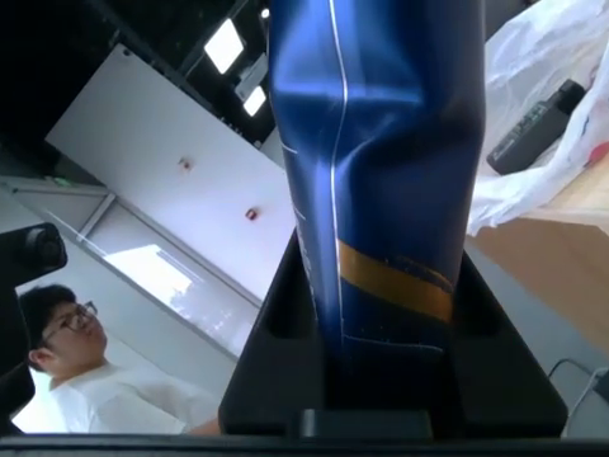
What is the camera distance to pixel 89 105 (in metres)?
3.37

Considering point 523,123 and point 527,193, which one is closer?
point 527,193

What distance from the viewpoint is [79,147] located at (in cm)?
341.0

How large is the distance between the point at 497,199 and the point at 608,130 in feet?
0.40

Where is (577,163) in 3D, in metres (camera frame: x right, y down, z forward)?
(0.264, -0.063, 0.376)

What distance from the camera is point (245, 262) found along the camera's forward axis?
338.6 cm

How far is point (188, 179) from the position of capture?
11.108ft

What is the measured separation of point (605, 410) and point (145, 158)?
3.31 metres

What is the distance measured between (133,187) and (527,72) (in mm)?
3322

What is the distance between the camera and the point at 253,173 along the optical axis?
3.38m

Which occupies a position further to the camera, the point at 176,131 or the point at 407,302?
the point at 176,131

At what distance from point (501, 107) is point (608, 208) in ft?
0.98

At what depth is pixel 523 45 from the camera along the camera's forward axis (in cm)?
53.9

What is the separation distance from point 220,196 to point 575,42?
9.997ft

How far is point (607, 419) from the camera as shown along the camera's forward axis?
1.17m

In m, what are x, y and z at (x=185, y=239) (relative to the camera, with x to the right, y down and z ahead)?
(-0.943, 0.088, 3.404)

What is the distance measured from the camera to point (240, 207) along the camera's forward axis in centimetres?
340.1

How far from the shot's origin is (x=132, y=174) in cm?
341.3

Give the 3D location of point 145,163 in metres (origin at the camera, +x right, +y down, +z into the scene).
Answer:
(-1.260, -0.521, 3.400)

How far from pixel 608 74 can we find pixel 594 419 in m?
1.29

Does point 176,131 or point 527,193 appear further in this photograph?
point 176,131

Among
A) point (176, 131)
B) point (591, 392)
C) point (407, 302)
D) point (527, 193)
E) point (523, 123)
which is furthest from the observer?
point (176, 131)

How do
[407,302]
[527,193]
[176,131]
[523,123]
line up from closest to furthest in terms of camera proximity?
[407,302]
[527,193]
[523,123]
[176,131]
